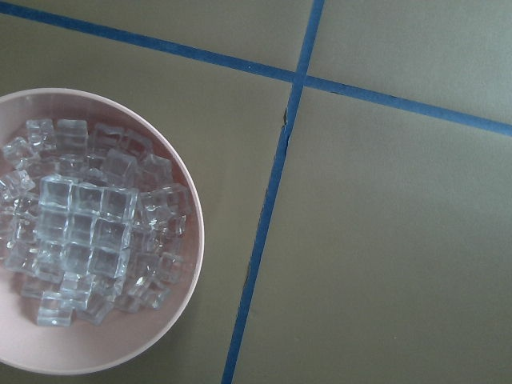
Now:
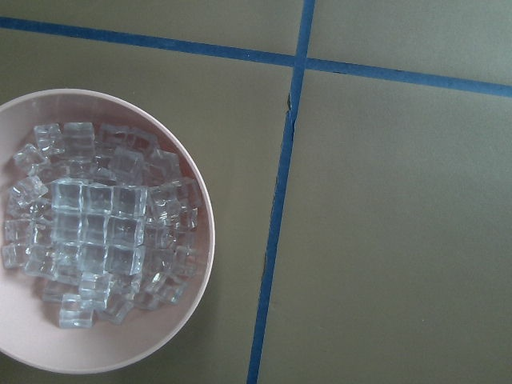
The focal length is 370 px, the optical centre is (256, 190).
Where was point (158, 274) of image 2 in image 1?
[142, 278]
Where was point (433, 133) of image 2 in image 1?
[420, 160]
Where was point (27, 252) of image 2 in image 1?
[8, 246]
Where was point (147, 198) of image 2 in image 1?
[137, 201]
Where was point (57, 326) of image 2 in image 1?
[34, 323]
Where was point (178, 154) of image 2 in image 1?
[172, 161]
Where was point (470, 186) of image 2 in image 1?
[451, 213]
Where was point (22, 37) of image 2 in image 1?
[19, 24]
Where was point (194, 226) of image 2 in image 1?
[181, 232]
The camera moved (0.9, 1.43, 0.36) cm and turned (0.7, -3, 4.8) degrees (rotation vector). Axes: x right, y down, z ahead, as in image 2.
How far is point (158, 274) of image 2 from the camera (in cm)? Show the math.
Match in image 1: (142, 278)
Lens distortion: small
With the camera's turn undone = (142, 278) rotated by (-0.7, 3, -4.8) degrees = (170, 290)
Shift in y = 290 - 274 = 16 px
Pixels from centre = 290 - 190 = 100 px
Depth = (focal length * move down - pixels from centre * move ahead) / shift = (370 * 1.43 - 100 * 0.36) / 16 = (529.1 - 36) / 16 = 493.1 / 16 = 30.8 cm
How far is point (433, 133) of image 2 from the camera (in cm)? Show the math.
Match in image 1: (420, 160)
Lens distortion: small
With the camera's turn undone = (420, 160) rotated by (-0.7, 3, -4.8) degrees = (441, 149)
Shift in y = 149 - 133 = 16 px
Pixels from centre = 149 - 190 = -41 px
Depth = (focal length * move down - pixels from centre * move ahead) / shift = (370 * 1.43 - (-41) * 0.36) / 16 = (529.1 - (-14.76)) / 16 = 543.86 / 16 = 34.0 cm
